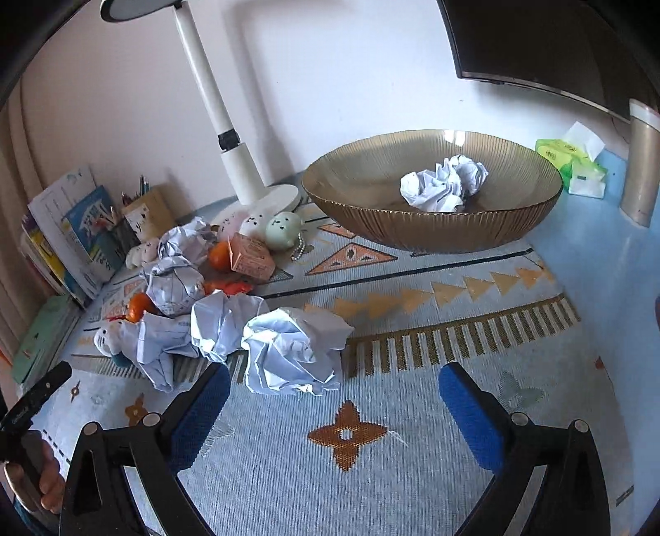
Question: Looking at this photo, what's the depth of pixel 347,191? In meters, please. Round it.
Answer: 0.29

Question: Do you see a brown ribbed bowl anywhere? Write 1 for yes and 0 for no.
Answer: 1

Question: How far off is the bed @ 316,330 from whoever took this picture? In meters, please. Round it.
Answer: not found

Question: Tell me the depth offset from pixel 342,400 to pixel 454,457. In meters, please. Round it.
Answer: -0.04

